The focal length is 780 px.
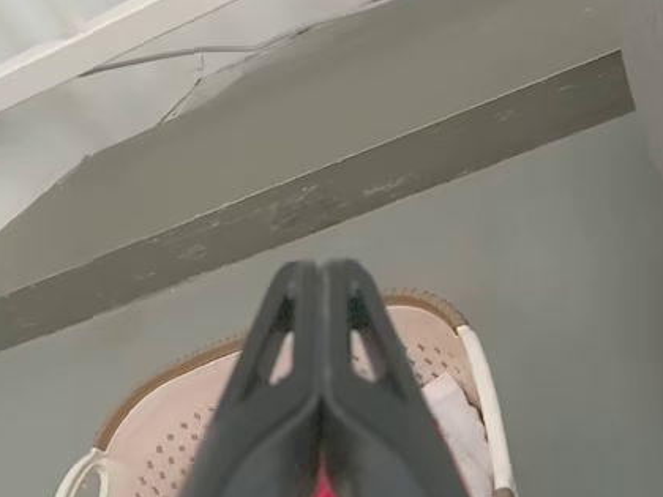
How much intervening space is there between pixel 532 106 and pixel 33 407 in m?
0.616

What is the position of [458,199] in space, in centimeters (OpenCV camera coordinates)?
(12.6, -4.9, 76.9)

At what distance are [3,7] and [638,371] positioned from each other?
2.712ft

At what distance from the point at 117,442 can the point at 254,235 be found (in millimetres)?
332

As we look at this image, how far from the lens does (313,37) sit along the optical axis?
3.336 ft

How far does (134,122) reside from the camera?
109.8cm

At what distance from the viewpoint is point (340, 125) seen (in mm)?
831

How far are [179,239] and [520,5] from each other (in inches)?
17.86

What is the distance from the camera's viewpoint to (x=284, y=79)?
963mm

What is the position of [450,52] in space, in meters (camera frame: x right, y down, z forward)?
(0.130, -0.213, 0.837)

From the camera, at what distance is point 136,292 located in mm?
891

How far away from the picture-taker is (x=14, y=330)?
92.3 cm

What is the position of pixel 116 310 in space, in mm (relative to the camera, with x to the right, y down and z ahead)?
(-253, 72, 901)

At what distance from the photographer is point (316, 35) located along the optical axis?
3.341 feet

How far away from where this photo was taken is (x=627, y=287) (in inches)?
24.23

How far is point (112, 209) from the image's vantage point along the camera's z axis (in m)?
0.925
